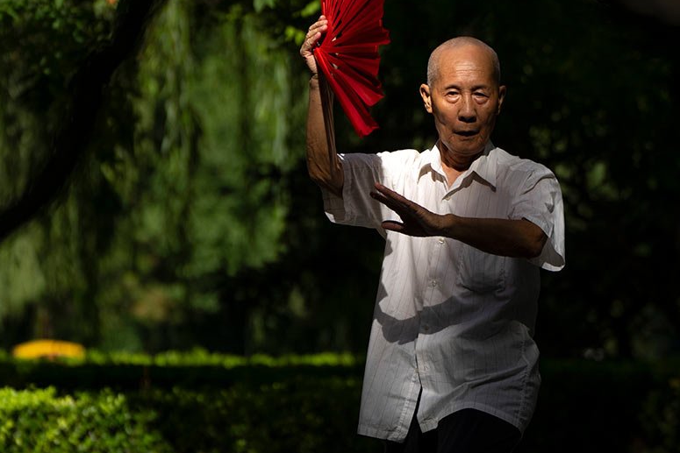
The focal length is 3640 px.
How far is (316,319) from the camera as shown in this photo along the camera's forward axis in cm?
4532

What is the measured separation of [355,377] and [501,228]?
18.7m

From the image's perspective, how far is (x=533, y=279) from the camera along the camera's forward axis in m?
10.2

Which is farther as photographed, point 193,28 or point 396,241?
point 193,28

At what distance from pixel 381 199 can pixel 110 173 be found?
2454 centimetres

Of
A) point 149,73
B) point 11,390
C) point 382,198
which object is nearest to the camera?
point 382,198

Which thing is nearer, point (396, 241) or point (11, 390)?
point (396, 241)

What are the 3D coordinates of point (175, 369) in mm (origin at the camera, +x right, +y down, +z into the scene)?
(-1299, 1132, 28836)

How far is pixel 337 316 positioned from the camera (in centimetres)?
3875

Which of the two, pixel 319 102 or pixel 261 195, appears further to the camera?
pixel 261 195

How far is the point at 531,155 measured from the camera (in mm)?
32288

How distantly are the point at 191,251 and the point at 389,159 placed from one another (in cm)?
2609

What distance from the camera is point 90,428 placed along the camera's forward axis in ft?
79.7

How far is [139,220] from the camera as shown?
3846cm

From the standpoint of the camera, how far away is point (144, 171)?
36296mm

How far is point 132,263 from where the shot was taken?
128ft

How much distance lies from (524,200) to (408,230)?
34.5 inches

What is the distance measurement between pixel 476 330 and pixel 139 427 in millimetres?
14523

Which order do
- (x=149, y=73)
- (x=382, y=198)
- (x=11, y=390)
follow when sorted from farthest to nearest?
(x=149, y=73) > (x=11, y=390) > (x=382, y=198)

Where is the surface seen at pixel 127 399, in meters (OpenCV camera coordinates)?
(-1.42, 1.16, 24.41)

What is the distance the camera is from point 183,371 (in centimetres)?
2851

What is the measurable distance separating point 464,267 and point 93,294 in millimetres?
25827

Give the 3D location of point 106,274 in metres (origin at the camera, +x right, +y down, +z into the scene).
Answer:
(-2.44, 0.50, 38.00)
